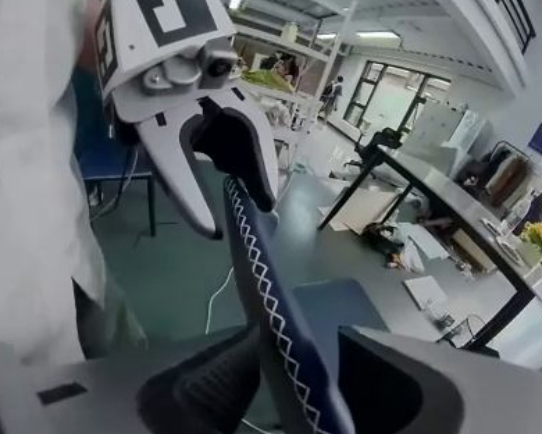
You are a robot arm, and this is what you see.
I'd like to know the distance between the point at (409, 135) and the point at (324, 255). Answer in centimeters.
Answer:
388.0 centimeters.
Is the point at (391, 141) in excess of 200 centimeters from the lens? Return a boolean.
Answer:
True
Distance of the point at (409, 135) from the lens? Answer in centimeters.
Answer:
364.2 centimeters.
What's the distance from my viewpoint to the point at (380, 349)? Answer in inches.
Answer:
2.6 inches.
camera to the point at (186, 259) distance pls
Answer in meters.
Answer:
1.091 meters.
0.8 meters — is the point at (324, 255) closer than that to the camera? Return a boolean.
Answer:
False
